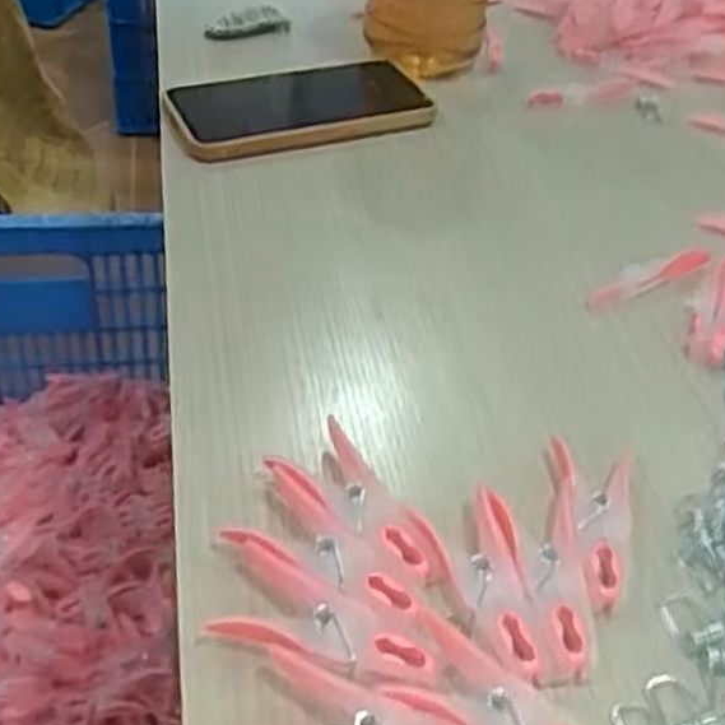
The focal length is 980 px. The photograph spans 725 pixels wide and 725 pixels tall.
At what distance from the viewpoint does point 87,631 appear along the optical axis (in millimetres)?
867

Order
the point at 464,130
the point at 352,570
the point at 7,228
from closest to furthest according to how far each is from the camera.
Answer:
the point at 352,570, the point at 464,130, the point at 7,228

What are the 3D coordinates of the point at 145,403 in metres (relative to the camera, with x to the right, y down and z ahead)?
(-0.260, 0.048, 1.172)

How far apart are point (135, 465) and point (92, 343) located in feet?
0.572

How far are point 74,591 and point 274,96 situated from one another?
20.13 inches

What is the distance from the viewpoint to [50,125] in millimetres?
1505

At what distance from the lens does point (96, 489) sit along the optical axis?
0.994 metres

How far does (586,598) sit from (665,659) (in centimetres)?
3.3

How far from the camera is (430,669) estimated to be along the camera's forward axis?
0.329 m

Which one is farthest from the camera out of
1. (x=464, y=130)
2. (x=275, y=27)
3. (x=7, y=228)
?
(x=7, y=228)

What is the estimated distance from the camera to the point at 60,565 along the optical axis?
905 mm

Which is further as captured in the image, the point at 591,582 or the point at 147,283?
the point at 147,283

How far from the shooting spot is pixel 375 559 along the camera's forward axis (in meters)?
0.356

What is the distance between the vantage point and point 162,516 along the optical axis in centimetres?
99.7

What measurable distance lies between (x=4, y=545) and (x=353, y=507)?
63.5 centimetres

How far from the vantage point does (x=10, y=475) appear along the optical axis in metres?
1.001

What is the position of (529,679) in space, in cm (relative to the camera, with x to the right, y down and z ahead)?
(5.5, 10.5, 33.0)

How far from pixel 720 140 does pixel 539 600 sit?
1.257ft

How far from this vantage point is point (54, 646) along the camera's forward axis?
855 millimetres

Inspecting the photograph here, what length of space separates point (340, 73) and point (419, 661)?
0.416m

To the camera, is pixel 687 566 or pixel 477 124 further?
pixel 477 124

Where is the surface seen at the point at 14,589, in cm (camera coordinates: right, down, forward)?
(-31.1, 20.2, 88.0)

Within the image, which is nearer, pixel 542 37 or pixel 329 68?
pixel 329 68
